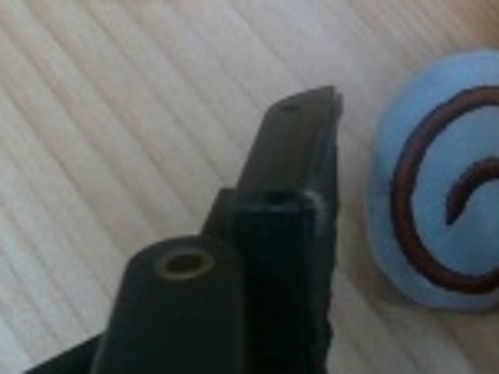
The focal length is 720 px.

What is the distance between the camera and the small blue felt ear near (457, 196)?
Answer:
116mm.
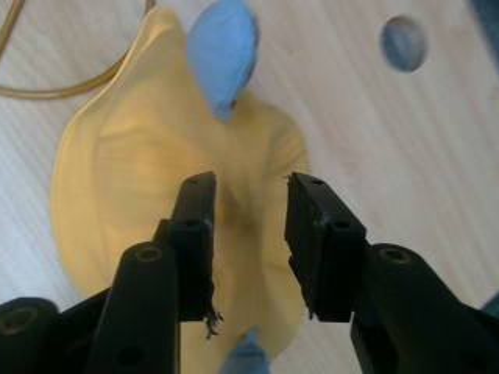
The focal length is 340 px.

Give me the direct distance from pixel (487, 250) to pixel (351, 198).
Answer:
161mm.
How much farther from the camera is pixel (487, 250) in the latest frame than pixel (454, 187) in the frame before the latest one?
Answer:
232mm.
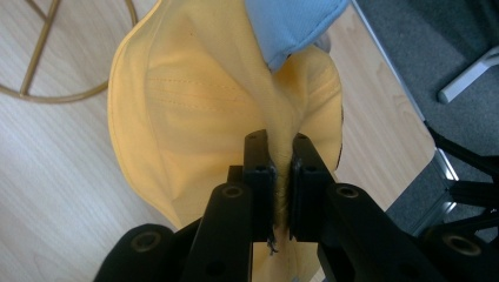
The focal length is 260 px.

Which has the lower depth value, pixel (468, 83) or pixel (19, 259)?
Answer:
Pixel (19, 259).
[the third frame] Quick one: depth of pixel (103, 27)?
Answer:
265mm.
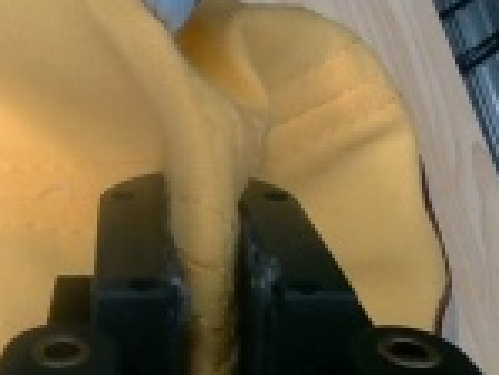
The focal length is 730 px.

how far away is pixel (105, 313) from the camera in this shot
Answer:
76mm.
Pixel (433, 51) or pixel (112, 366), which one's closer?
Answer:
Pixel (112, 366).
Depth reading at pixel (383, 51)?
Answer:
487mm.
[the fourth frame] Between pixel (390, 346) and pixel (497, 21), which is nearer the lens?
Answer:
Pixel (390, 346).
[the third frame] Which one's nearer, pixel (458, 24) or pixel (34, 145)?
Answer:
Pixel (34, 145).
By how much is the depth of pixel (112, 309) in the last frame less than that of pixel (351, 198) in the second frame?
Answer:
220mm.
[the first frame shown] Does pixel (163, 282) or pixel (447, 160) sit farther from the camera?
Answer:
Pixel (447, 160).
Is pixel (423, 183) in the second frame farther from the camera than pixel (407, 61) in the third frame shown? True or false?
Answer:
False.
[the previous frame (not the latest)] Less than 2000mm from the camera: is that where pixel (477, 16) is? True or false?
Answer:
True.
